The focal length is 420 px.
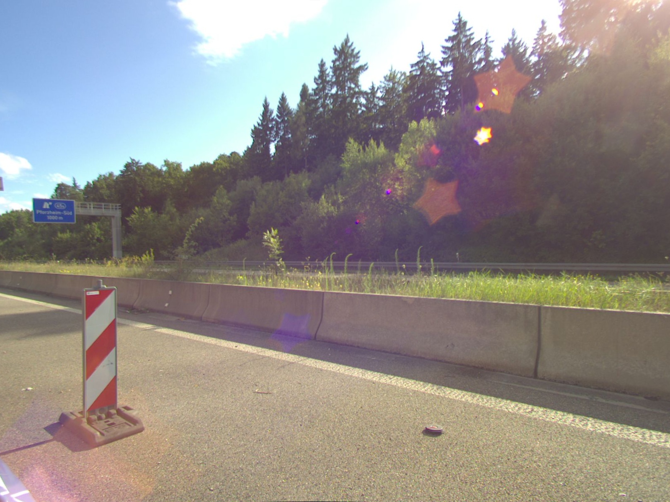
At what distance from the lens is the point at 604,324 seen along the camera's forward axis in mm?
4746

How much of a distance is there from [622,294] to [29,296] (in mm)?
18776

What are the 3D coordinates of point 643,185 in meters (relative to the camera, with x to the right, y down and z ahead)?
(17.16, -3.53, 24.04)

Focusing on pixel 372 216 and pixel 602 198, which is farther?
pixel 372 216

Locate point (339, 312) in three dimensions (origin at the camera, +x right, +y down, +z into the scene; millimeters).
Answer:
(75, 1018, 7108)

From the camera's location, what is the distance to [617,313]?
15.6ft

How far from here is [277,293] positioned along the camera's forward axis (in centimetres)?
811

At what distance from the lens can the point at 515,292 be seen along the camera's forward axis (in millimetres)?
5781

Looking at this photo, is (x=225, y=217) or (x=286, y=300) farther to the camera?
(x=225, y=217)

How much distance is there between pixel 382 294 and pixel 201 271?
669 cm

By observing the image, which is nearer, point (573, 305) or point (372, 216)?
point (573, 305)

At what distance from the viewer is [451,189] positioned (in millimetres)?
27001

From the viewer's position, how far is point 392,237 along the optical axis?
1348 inches

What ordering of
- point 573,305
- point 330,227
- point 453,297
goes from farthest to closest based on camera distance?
1. point 330,227
2. point 453,297
3. point 573,305

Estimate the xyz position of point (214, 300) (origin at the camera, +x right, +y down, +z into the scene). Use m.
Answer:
(-2.73, 1.10, 9.36)

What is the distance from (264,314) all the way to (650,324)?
236 inches

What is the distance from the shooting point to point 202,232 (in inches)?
2013

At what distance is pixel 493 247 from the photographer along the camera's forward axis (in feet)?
91.2

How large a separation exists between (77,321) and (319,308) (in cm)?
608

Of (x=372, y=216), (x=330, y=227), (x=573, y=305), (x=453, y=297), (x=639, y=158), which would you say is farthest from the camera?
(x=330, y=227)

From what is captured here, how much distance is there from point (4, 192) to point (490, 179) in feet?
117

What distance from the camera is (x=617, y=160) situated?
22547 millimetres

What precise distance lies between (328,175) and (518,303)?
45.6 meters
